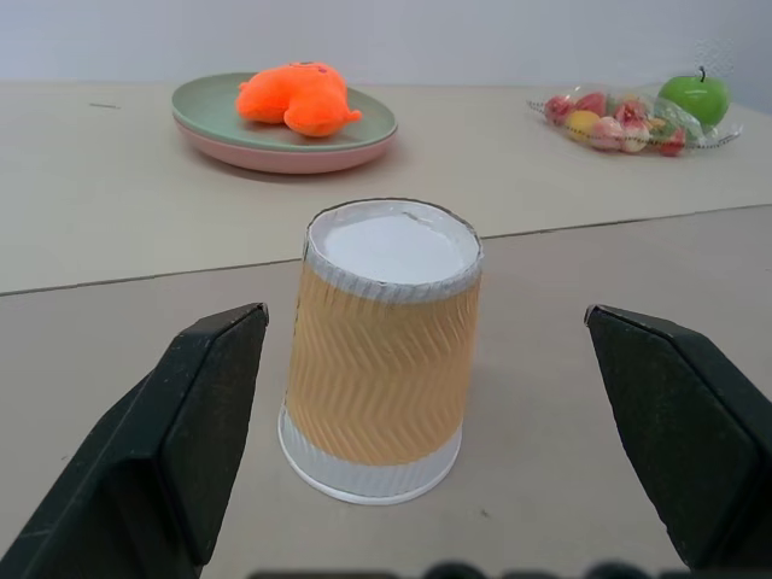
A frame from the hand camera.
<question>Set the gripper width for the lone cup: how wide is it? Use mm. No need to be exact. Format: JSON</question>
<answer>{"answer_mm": 63}</answer>
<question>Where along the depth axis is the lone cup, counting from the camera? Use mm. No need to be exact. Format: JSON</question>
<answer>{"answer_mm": 142}</answer>
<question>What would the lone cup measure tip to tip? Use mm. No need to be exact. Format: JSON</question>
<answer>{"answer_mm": 104}</answer>
